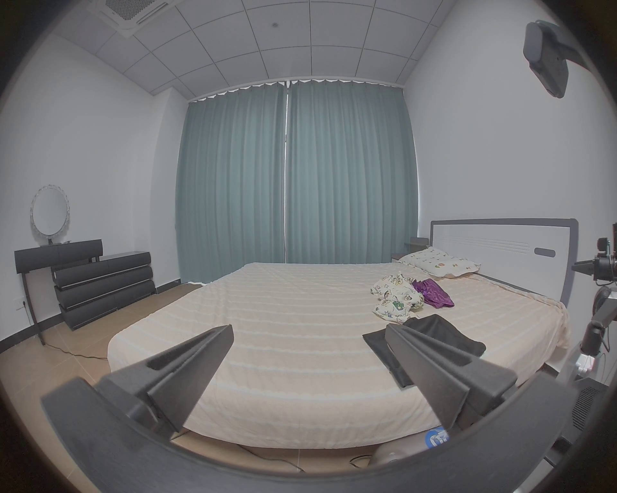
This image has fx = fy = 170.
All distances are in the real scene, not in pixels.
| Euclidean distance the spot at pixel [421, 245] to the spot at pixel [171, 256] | 325 centimeters |
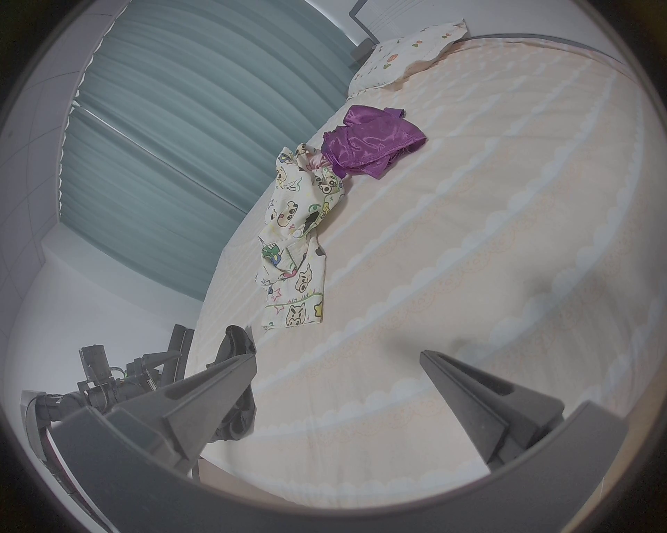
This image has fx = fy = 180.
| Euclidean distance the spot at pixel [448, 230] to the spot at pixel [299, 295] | 22 centimeters |
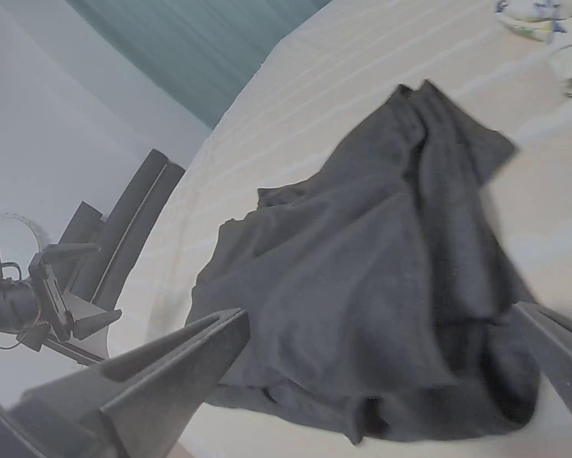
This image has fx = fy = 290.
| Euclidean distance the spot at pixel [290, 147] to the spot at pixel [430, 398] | 35 centimeters |
